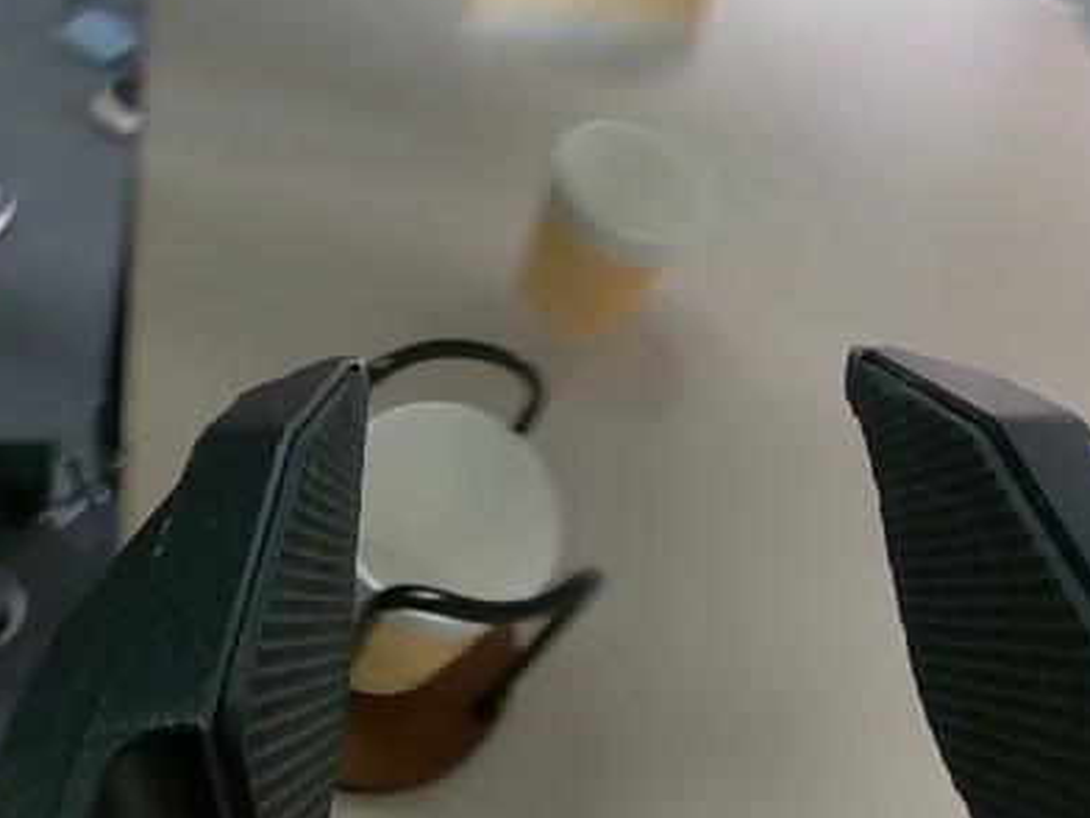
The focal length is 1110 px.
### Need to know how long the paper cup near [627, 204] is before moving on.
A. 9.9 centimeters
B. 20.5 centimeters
A

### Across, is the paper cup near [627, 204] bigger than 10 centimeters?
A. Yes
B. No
B

